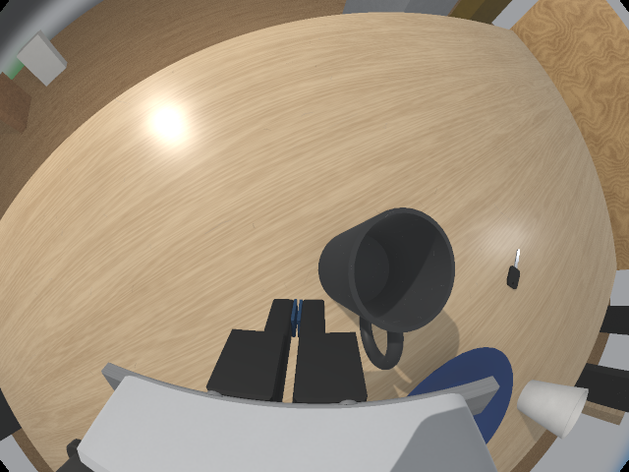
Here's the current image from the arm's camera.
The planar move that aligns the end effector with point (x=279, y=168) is 3 centimetres left and 6 centimetres up.
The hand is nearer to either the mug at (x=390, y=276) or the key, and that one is the mug.
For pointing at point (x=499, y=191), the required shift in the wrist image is up.
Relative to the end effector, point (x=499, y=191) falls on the right.
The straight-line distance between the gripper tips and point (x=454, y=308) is 19 centimetres.
